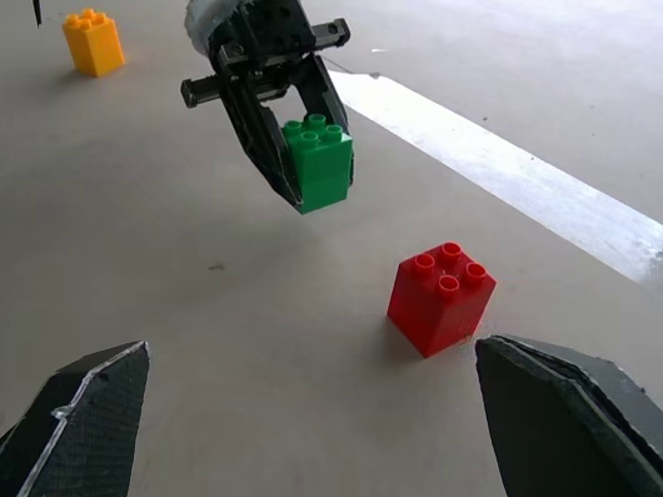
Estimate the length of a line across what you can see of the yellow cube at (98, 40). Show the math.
Actual size ≈ 4.2 cm
Opposite edges: (70, 50), (117, 34)
Apparent size = √((117 - 70)² + (50 - 34)²) = 50 px
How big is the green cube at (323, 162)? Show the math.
Actual size ≈ 4.8 cm
Opposite edges: (313, 114), (332, 204)
Apparent size = √((332 - 313)² + (204 - 114)²) = 92 px
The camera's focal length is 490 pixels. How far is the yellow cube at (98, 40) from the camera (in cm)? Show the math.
Distance from the camera = focal length · actual size / apparent size = 490 · 4.2 / 50 = 41.2 cm
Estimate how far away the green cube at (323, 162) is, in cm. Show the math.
Distance from the camera = focal length · actual size / apparent size = 490 · 4.8 / 92 = 25.6 cm
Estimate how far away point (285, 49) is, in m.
0.25
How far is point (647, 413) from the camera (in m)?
0.06
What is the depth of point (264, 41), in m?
0.25
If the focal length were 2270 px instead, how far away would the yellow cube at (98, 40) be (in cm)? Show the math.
Distance from the camera = focal length · actual size / apparent size = 2270 · 4.2 / 50 = 190.7 cm
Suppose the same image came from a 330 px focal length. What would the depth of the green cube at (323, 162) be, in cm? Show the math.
Distance from the camera = focal length · actual size / apparent size = 330 · 4.8 / 92 = 17.2 cm
